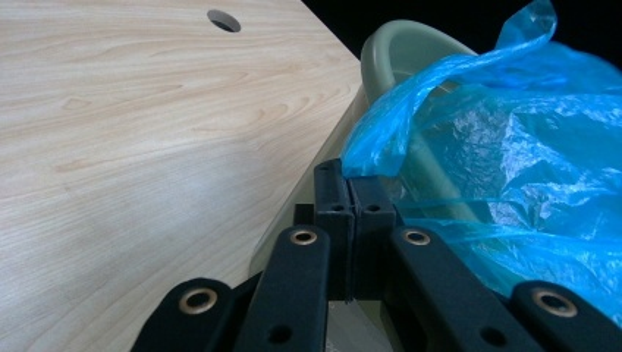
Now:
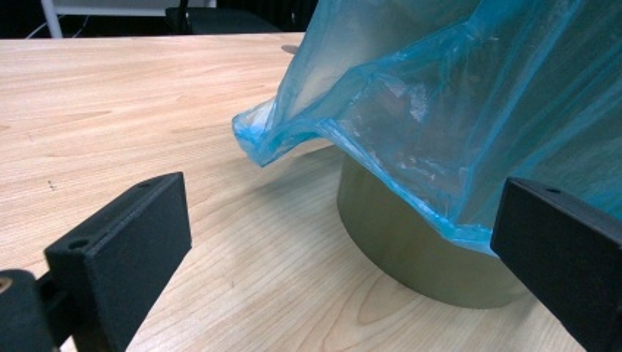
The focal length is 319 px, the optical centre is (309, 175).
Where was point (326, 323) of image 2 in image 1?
out of view
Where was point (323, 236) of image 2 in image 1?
hidden
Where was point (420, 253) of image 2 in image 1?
out of view
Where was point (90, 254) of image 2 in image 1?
on the gripper
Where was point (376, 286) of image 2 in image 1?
out of view
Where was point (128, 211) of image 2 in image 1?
on the gripper
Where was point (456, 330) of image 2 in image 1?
out of view
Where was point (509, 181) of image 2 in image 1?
on the gripper
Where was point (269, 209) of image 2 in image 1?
hidden
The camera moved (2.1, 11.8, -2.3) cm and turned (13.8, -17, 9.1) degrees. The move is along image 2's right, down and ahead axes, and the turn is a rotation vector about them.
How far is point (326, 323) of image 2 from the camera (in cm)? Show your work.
Match in image 1: out of view, so can't triangulate
Depth: about 17.6 cm
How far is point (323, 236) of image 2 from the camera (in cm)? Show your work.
Match in image 1: hidden, so can't triangulate
Depth: about 22.4 cm
